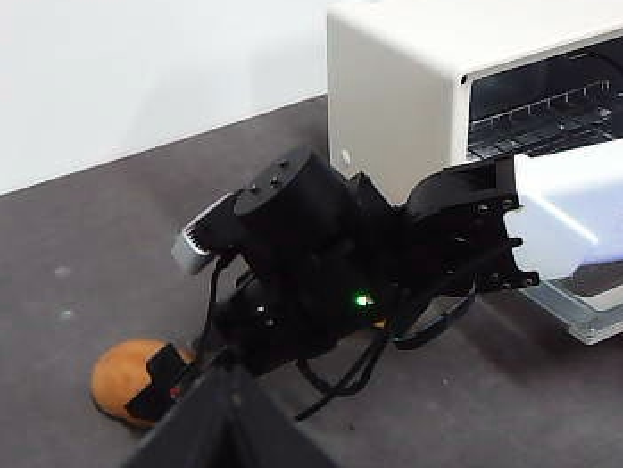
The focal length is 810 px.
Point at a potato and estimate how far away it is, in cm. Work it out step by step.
Position in the image: (125, 377)
Edge pixels: (119, 418), (131, 340)
Size in the image = √((131 - 119)² + (418 - 340)²) = 79 px
Real size ≈ 5.8 cm
Depth = focal length × real size / size in the image = 810 × 5.8 / 79 = 59.5 cm
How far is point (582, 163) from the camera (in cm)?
41.1
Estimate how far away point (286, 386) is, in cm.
63.6
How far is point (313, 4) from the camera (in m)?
1.02
